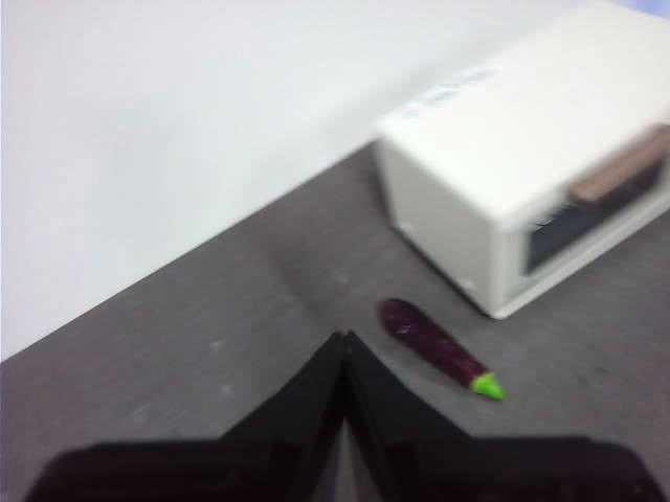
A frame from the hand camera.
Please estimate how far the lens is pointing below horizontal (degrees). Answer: 47°
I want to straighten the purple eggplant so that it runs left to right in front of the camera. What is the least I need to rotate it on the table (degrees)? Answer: 44°
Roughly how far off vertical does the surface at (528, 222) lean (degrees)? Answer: 2°
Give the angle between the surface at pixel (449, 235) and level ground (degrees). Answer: 89°
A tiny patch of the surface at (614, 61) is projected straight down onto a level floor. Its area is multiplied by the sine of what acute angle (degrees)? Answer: 90°
